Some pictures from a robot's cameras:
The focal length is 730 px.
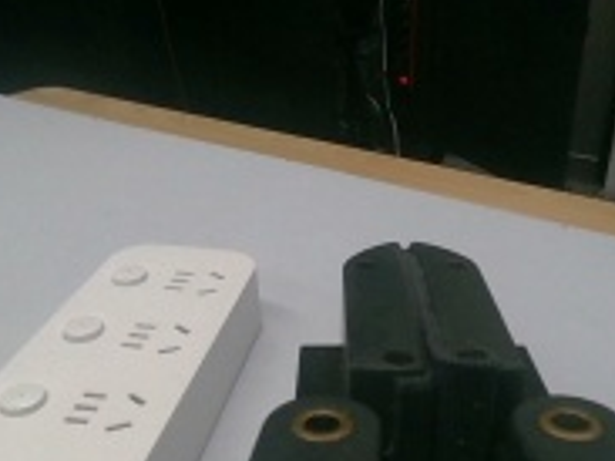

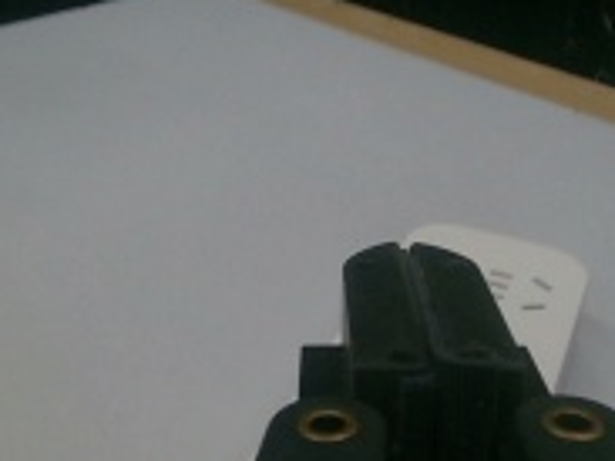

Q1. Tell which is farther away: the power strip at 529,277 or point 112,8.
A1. Point 112,8 is deeper.

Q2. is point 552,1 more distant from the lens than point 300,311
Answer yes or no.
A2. Yes.

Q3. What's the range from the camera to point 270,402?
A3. About 0.25 meters from the camera.

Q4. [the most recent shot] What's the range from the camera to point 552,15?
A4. Looks like 1.66 meters.

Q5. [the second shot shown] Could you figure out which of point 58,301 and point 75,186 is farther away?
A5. That's point 75,186.

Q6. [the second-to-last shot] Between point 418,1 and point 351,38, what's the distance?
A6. Roughly 0.32 meters.

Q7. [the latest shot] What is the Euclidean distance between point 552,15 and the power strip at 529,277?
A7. My estimate is 1.56 meters.

